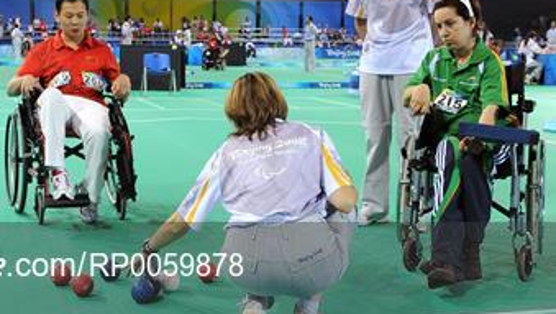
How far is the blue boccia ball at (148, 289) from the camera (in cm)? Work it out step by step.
Opposite edges: (130, 290), (162, 289)
Real size ~ 12.2 cm
Size in pixels = sqrt((162 - 130)**2 + (290 - 289)**2) = 32 px
Focal length ~ 850 px
Distance = focal length * real size / size in pixels = 850 * 12.2 / 32 = 324.1 cm
